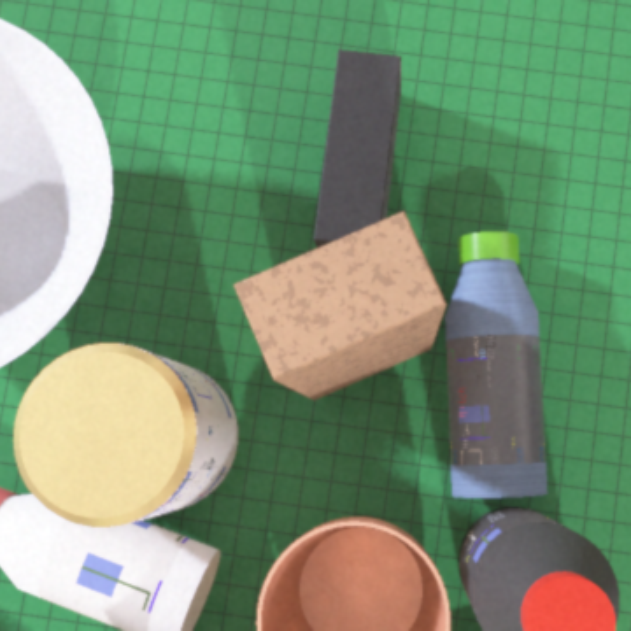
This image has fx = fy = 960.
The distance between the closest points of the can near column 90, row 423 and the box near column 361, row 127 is 8.4cm.
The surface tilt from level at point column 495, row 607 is 65°.
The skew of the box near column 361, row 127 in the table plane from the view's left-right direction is 83°.
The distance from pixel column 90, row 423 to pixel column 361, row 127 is 18.7cm.
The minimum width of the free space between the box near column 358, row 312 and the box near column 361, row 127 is 1.3cm.
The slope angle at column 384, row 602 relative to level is 0°.
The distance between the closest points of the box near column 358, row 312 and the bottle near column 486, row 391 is 0.7cm.
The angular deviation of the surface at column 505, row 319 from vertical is 79°.
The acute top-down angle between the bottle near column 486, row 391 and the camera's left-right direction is 89°.
